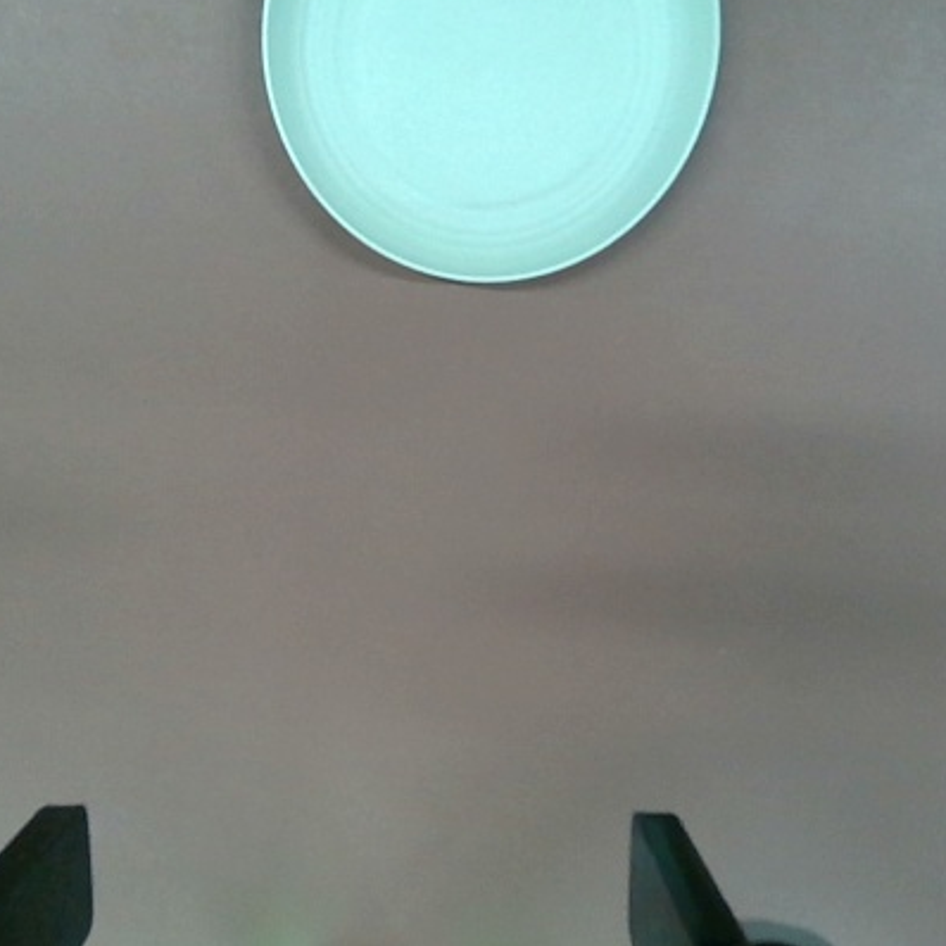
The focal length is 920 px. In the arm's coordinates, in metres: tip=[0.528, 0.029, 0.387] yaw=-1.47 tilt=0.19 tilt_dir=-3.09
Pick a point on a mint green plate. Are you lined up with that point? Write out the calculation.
Mint green plate: at (488, 89)
Spot straight below the gripper: (408, 401)
Gap right in the picture: about 0.045 m
Gap up in the picture: about 0.165 m
Picture right, in the arm's axes = (cos(yaw), sin(yaw)) = (cos(-1.47), sin(-1.47)) = (0.101, -0.995)
Picture up, in the arm's axes = (-sin(yaw), cos(yaw)) = (0.995, 0.101)
Move = gap right * picture right + gap up * picture up = 0.045 * (0.101, -0.995) + 0.165 * (0.995, 0.101) = (0.169, -0.028) m
Target = tip + move = (0.528, 0.029) + (0.169, -0.028) = (0.697, 0.001) m
Distance to move = sqrt(0.169^2 + (-0.028)^2) = 0.171 m
Lined up (within 0.02 m)? 0.171 >= 0.02, so no
